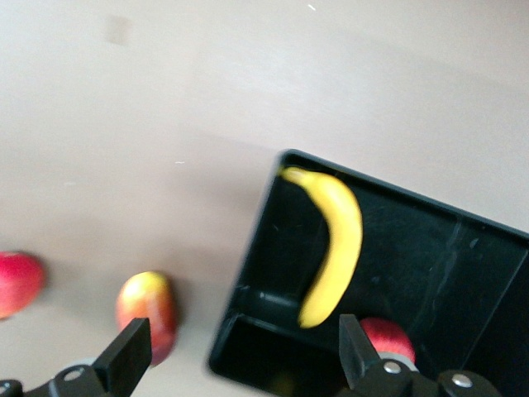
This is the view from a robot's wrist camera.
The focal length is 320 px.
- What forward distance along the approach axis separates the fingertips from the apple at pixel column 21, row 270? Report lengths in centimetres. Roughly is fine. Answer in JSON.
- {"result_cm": 23}
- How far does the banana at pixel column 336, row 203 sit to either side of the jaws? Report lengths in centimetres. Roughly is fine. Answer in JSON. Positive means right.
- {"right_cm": 9}
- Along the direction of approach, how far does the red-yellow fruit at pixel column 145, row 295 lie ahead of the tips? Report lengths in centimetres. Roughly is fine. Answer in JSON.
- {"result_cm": 21}
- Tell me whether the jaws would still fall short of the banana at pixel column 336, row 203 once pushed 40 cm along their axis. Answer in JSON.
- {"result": false}
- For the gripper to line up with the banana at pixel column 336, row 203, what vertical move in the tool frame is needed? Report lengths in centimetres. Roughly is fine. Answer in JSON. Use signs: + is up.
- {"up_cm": 5}
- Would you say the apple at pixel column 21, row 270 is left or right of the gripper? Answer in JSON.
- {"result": "left"}
